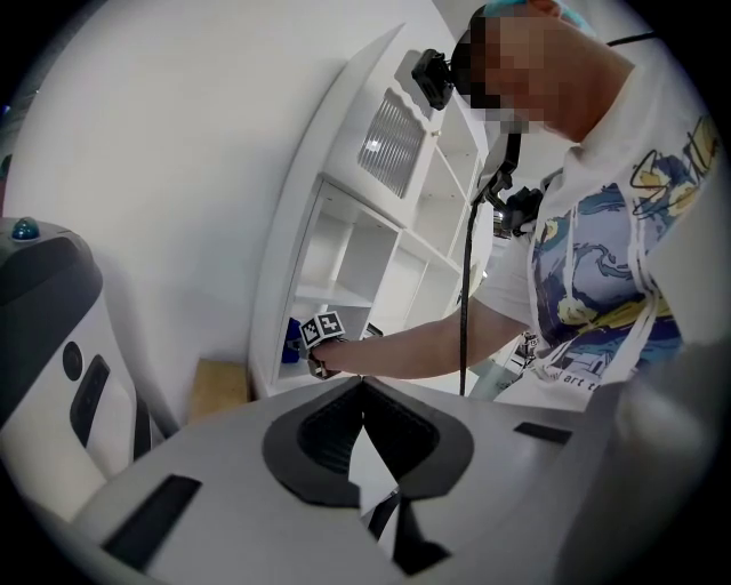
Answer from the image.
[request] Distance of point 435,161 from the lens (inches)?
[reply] about 19.7 inches
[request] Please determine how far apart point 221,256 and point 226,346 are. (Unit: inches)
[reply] about 11.9 inches
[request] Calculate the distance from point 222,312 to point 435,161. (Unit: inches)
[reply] about 34.5 inches
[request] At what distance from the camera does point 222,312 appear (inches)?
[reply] about 17.6 inches
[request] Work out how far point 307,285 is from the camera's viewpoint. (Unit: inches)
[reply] about 18.7 inches
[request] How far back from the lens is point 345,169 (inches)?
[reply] about 11.7 inches
